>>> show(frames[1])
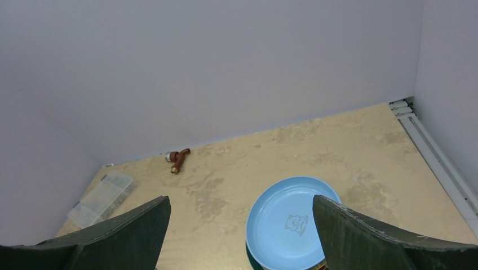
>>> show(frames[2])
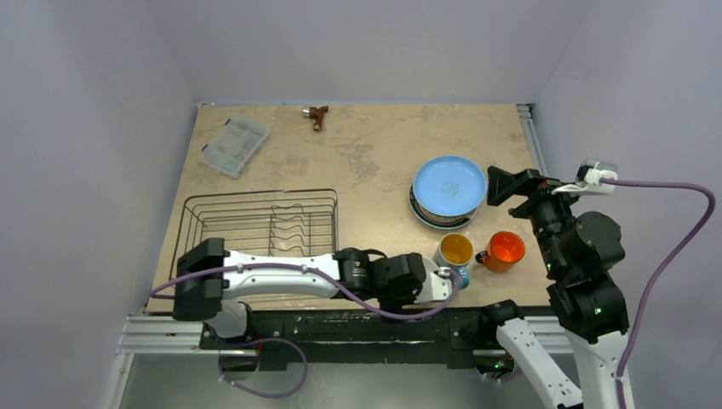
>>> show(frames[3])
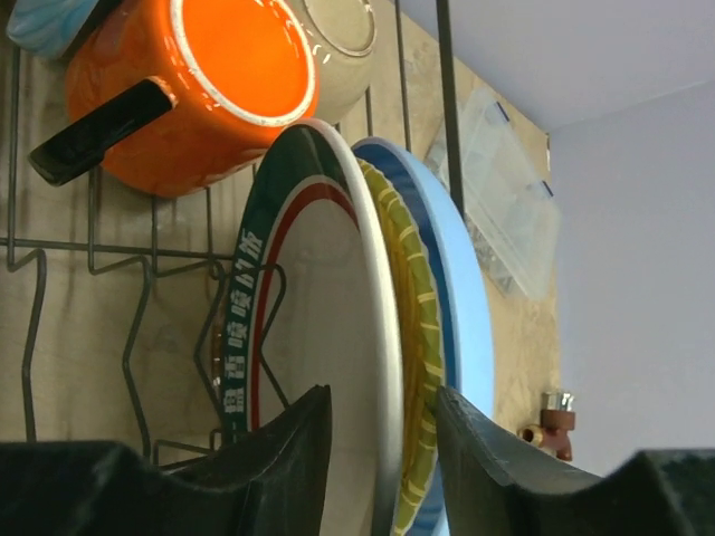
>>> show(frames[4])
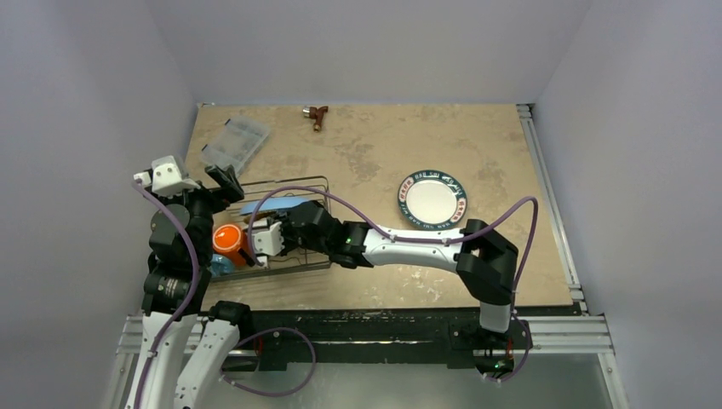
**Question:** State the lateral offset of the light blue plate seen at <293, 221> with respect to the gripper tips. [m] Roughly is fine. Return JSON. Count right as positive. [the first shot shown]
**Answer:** {"right_m": 0.11}

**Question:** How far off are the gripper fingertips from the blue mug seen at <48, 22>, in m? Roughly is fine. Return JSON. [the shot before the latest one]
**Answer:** {"value_m": 0.18}

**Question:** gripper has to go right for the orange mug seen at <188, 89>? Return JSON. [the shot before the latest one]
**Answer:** {"value": false}

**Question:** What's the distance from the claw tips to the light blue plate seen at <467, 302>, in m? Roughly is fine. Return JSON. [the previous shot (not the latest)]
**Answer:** {"value_m": 0.04}

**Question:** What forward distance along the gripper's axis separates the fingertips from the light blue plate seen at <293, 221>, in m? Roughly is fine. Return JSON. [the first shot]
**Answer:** {"value_m": 0.16}

